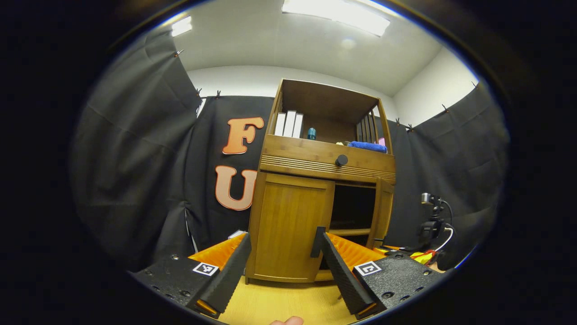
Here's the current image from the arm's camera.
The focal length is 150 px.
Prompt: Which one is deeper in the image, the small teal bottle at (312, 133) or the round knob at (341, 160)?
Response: Depth comparison of the round knob at (341, 160) and the small teal bottle at (312, 133): the farther is the small teal bottle.

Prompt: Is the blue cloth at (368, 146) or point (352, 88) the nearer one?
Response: Of point (352, 88) and the blue cloth at (368, 146), the one nearer the lens is the blue cloth at (368, 146).

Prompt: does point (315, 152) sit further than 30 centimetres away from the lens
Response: yes

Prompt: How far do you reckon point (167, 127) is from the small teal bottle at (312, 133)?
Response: Measured point to point, point (167, 127) and the small teal bottle at (312, 133) are 91.8 centimetres apart.

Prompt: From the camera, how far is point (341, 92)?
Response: The estimated depth of point (341, 92) from the camera is 71.0 centimetres.

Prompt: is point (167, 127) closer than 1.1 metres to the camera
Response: yes

